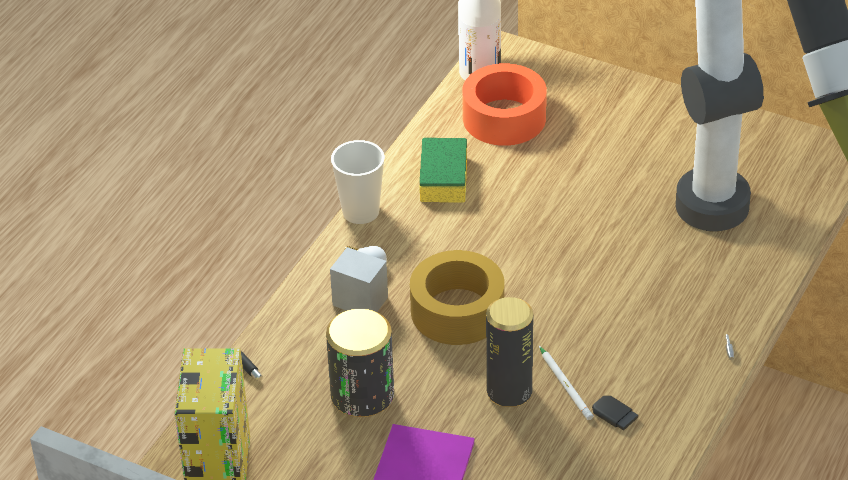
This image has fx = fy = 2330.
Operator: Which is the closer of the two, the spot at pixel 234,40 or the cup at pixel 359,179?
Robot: cup at pixel 359,179
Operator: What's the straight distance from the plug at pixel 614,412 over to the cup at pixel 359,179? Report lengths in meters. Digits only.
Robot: 0.45
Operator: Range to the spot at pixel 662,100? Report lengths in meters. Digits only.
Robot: 3.09
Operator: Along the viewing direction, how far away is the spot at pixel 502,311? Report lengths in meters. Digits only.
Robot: 2.62
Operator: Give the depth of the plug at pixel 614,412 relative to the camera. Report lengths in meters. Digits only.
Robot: 2.67
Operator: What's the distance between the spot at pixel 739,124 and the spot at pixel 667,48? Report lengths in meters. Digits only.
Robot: 0.45
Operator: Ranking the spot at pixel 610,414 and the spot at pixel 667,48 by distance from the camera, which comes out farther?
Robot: spot at pixel 667,48
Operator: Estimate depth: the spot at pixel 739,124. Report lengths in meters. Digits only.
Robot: 2.82
